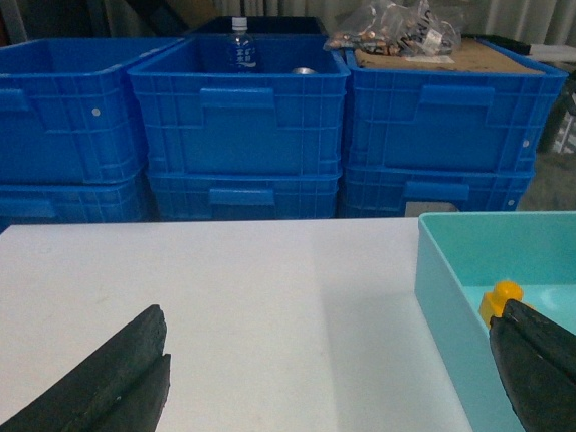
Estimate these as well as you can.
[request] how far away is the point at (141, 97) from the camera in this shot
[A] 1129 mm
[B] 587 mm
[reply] [B] 587 mm
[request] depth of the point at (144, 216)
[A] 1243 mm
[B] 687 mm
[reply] [B] 687 mm
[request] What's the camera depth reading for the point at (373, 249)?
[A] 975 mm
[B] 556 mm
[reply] [B] 556 mm
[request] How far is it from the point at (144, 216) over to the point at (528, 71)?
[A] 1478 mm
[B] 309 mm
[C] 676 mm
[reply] [C] 676 mm
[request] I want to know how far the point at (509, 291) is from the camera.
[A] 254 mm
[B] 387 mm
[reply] [B] 387 mm
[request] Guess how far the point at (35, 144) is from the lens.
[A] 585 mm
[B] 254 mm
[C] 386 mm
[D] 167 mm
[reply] [A] 585 mm
